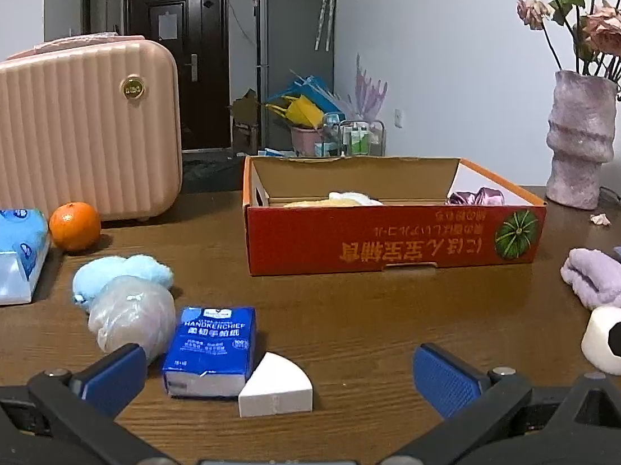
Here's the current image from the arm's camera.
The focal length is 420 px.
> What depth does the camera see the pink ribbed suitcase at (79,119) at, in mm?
451 mm
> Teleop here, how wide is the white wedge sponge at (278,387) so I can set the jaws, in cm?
3.8 cm
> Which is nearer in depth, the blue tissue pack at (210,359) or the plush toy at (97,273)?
The blue tissue pack
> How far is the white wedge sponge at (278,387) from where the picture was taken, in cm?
23.4 cm
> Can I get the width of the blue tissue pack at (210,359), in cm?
5.4 cm
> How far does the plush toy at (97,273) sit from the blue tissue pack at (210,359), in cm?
14.5 cm
